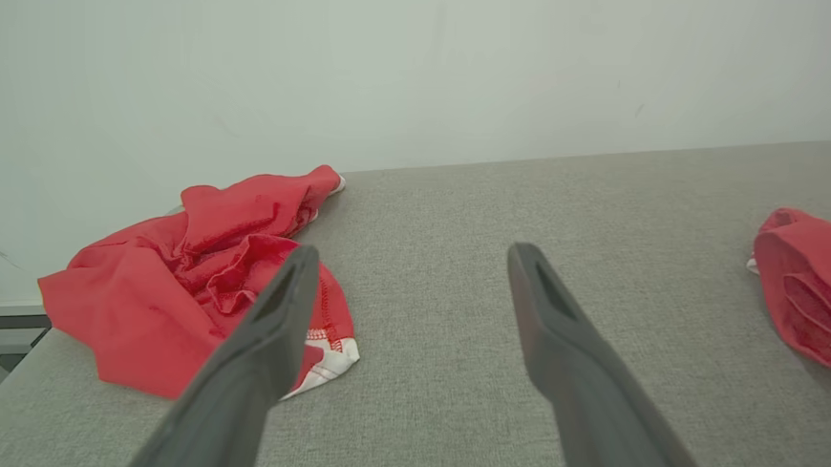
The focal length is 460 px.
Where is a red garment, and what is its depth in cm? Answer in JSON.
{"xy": [150, 298], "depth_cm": 28.2}
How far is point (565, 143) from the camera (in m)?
0.66
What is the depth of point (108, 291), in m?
0.30
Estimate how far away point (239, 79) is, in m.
0.63
